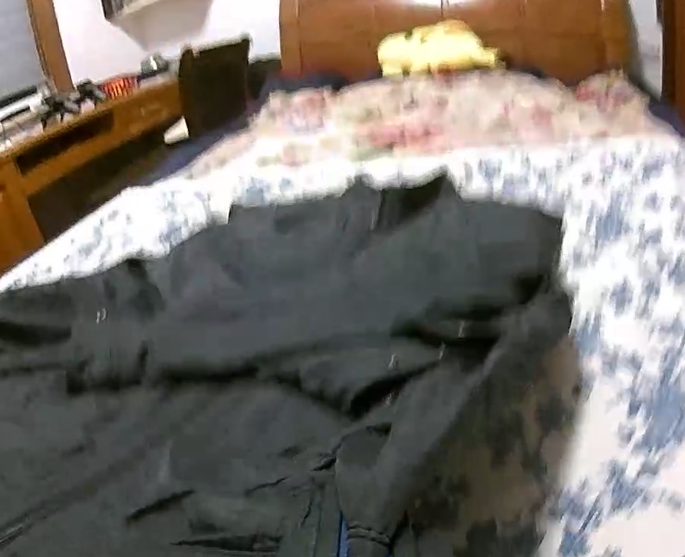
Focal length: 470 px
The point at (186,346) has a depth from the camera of 0.283 m.
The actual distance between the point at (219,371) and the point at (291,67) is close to 1.876 m.
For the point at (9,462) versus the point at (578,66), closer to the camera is the point at (9,462).
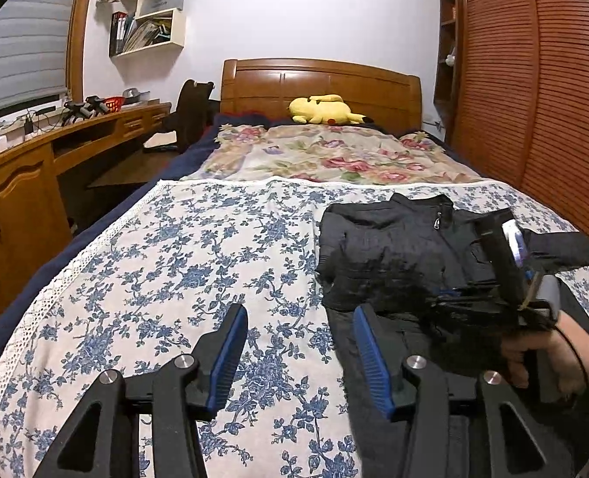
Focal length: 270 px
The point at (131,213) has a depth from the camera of 0.536 m.
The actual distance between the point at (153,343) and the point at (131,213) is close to 0.391 m.
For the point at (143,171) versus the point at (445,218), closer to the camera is the point at (445,218).
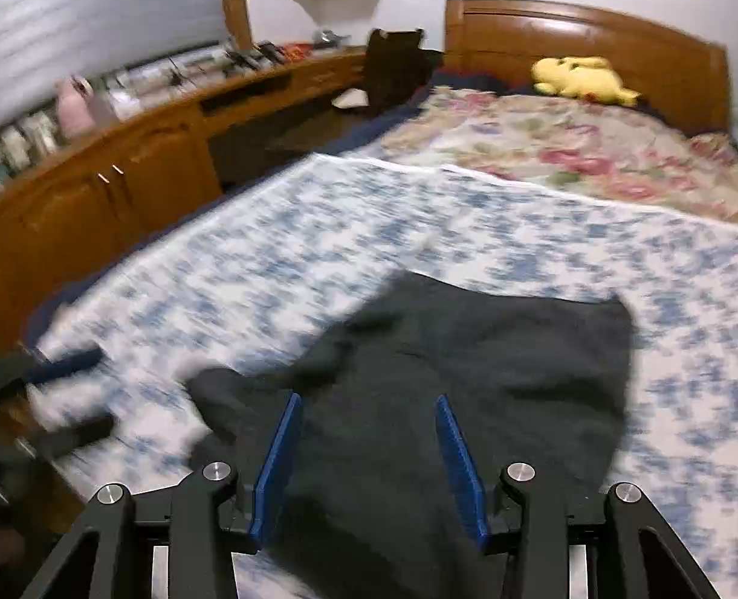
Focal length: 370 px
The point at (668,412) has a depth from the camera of 0.244 m.
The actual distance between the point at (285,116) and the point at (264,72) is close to 0.249 m.
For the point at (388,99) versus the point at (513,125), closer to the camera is the point at (513,125).
